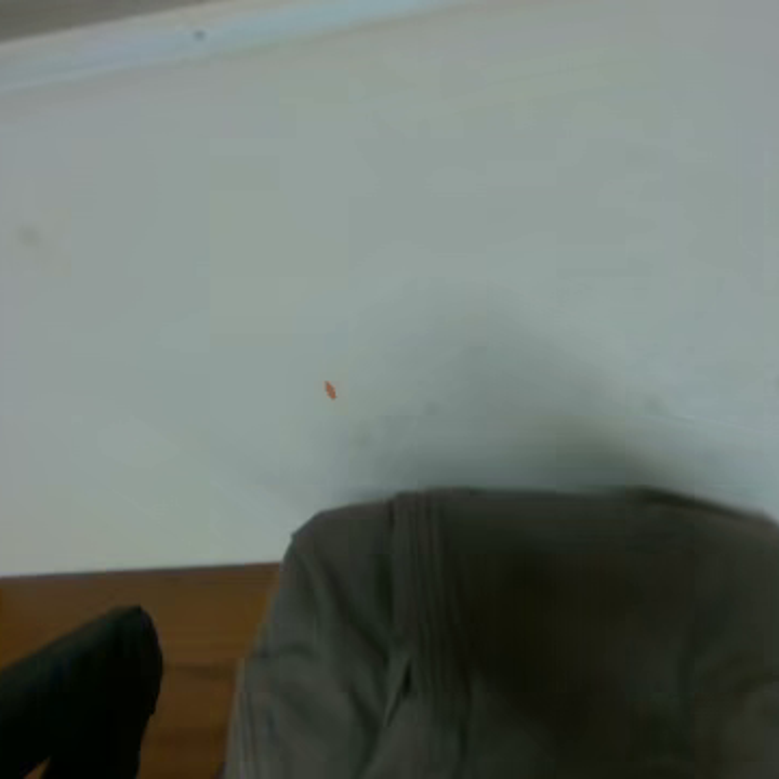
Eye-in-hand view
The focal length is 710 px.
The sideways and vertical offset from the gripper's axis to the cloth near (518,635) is 1.3 cm to the right and 18.6 cm down.
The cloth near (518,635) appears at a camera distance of 34.3 cm.
